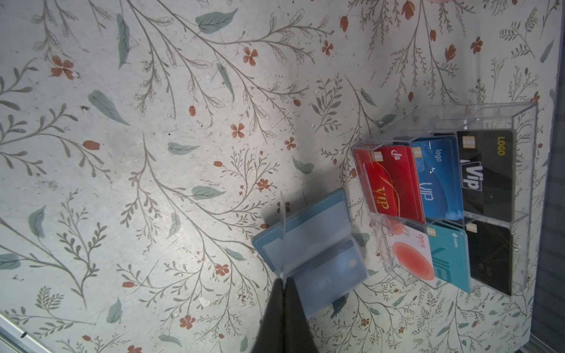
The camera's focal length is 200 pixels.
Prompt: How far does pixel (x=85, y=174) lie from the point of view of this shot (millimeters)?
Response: About 169 mm.

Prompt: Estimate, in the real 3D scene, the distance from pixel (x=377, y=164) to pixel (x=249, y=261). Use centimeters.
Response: About 17.7 cm.

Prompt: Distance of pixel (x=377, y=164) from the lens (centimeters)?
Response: About 21.4 cm.

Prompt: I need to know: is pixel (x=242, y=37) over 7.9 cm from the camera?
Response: Yes.

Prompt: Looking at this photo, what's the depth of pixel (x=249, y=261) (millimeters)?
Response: About 233 mm.

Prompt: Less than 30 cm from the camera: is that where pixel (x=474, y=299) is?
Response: No.

